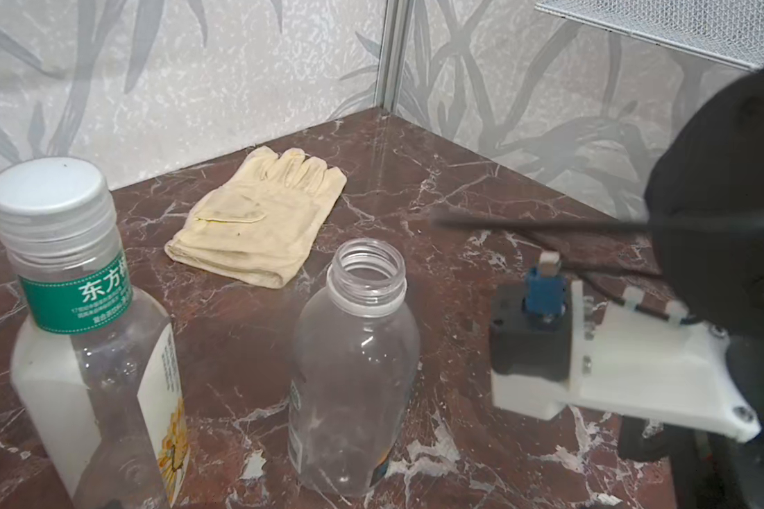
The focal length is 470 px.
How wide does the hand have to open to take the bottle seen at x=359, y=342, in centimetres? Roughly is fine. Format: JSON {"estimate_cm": 7}
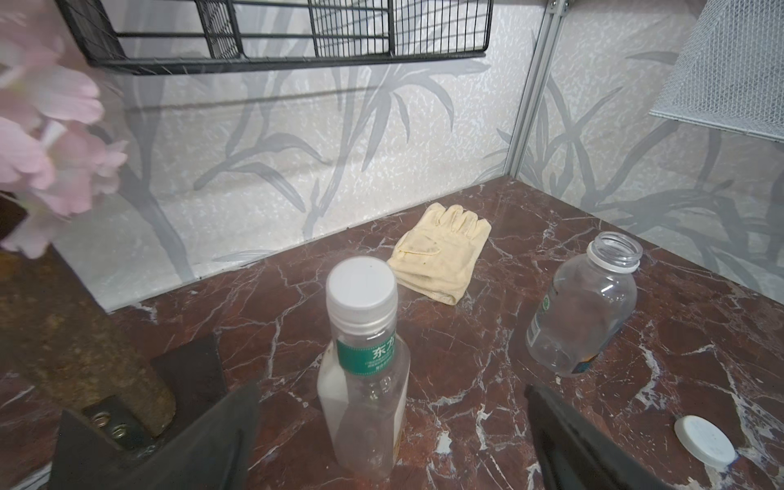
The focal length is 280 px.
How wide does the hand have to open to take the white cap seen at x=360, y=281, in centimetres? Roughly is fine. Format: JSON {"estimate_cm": 4}
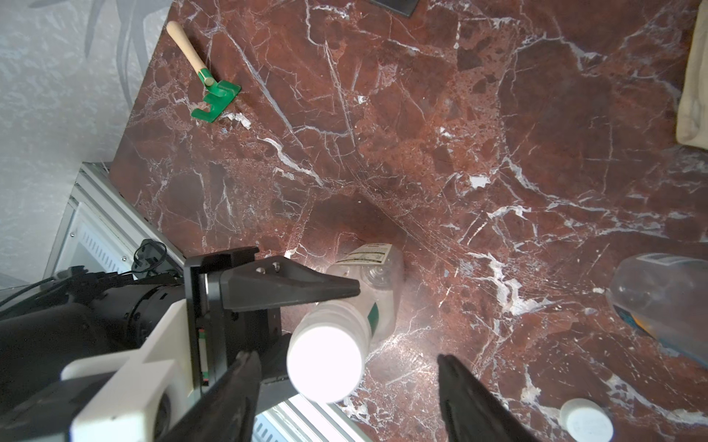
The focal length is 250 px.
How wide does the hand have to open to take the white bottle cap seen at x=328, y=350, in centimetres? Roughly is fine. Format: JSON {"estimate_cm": 4}
